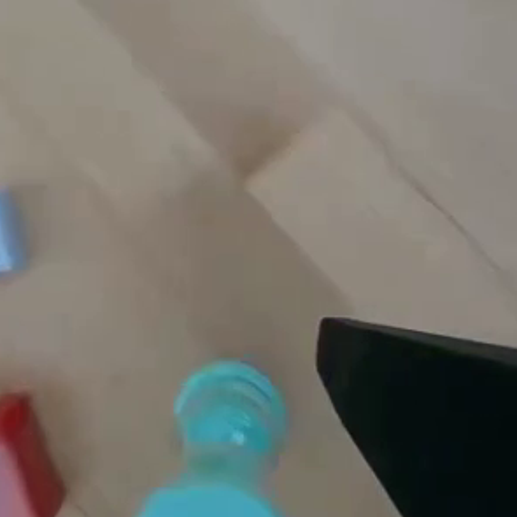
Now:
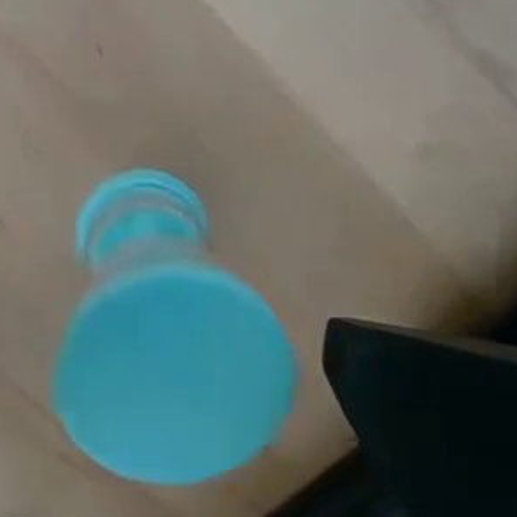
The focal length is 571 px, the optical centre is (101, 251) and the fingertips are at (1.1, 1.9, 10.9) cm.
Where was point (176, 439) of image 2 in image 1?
out of view
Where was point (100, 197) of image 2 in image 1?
[197, 379]
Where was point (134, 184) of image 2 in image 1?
[223, 376]
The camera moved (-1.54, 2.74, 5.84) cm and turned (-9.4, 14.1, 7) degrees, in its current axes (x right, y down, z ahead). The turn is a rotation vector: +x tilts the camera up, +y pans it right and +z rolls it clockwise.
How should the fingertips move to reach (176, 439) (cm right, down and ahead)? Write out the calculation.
Same point in image 1: out of view, so can't triangulate
Depth by eye ≈ 9.2 cm
Right of the camera = (x − centre x) × depth / focal length = (176 − 101) × 9.2 / 571 = 1.2 cm
Down from the camera = (y − centre y) × depth / focal length = (439 − 251) × 9.2 / 571 = 3.0 cm
From the fingertips = (right, down, depth) − fingertips = (1.2, 3.0, 9.2) − (1.1, 1.9, 10.9) = (0.1, 1.1, -1.7) cm
Would closing now pinch that exact spot? yes
